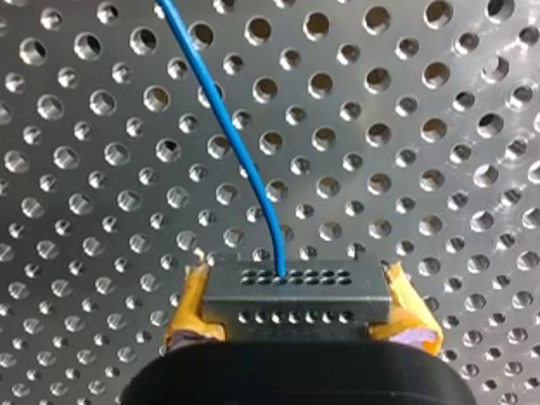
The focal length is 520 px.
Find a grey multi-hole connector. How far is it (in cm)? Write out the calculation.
Location: (317, 305)
Endpoints: (204, 300), (389, 297)
Size in the image = sqrt((389 - 204)**2 + (300 - 297)**2) = 185 px
Actual size ~ 4.0 cm
Distance from the camera = focal length * actual size / size in the image = 520 * 4.0 / 185 = 11.2 cm
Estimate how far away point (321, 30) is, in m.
0.182
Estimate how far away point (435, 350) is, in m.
0.117
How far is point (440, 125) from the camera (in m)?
0.195
